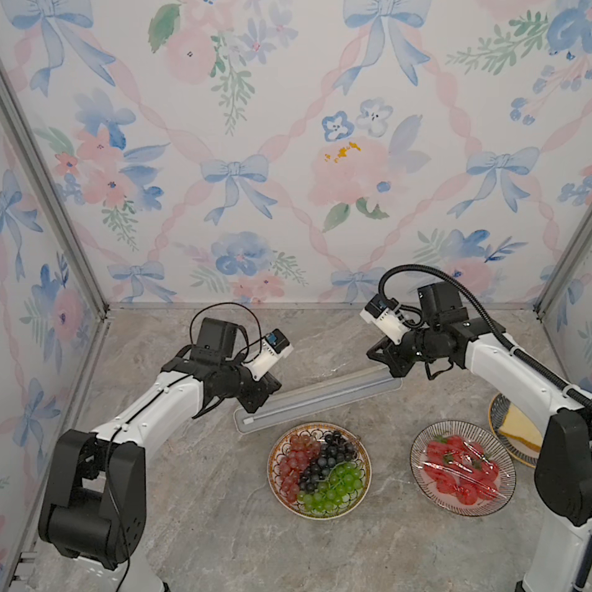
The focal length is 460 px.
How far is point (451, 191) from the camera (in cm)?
101.9
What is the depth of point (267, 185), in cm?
100.6
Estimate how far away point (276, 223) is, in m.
1.08
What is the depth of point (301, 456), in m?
0.91
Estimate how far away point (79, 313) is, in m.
1.17
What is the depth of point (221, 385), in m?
0.72
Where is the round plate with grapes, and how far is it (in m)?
(316, 466), 0.901 m
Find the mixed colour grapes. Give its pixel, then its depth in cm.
(314, 466), 90.2 cm
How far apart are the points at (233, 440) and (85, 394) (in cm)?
38.0
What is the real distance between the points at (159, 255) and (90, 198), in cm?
19.8
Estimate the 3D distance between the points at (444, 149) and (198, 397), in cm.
71.7
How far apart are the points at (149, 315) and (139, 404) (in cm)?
69.3
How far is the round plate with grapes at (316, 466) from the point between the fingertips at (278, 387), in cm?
16.9
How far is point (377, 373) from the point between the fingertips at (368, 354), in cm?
6.0
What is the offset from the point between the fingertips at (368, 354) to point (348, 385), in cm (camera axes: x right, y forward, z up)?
-3.8, 3.0, -6.3
